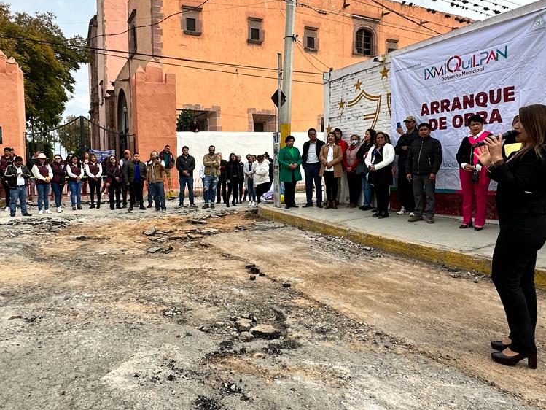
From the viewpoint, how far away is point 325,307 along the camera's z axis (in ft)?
12.4

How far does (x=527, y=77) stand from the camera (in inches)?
248

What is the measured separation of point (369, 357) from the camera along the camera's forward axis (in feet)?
9.26

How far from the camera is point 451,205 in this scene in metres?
7.60

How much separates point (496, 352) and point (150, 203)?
10.3 metres

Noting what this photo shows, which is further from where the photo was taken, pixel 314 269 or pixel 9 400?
pixel 314 269

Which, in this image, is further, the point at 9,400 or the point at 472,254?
the point at 472,254

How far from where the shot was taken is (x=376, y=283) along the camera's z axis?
182 inches

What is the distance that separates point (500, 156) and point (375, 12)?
86.8ft

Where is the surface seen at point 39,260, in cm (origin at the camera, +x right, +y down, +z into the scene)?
(-314, 75, 537)

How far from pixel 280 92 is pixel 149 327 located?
7.88 metres

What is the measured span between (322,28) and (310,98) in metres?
4.12

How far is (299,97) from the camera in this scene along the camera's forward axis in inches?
939

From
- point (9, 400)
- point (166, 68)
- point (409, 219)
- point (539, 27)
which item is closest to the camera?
point (9, 400)

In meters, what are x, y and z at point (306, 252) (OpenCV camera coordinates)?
(0.48, 0.68, 6.10)

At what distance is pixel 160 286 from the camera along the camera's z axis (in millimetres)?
4229

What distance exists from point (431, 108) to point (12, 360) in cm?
753

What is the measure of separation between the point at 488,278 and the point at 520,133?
2555 mm

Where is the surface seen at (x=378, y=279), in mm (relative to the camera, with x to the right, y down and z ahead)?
(1186, 834, 4801)

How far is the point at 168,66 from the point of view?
20.2 m

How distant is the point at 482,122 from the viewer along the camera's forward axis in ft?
21.3

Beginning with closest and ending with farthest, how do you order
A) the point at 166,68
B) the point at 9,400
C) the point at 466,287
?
the point at 9,400
the point at 466,287
the point at 166,68
